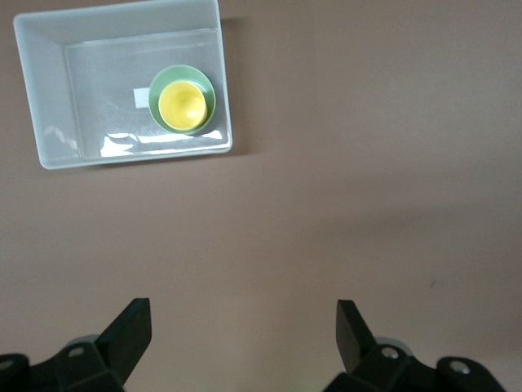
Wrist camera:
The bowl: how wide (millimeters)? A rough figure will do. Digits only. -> 118
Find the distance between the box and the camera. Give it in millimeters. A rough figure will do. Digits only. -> 519
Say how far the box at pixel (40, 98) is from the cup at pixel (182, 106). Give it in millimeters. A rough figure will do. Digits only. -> 235
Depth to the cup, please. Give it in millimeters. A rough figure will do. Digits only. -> 527
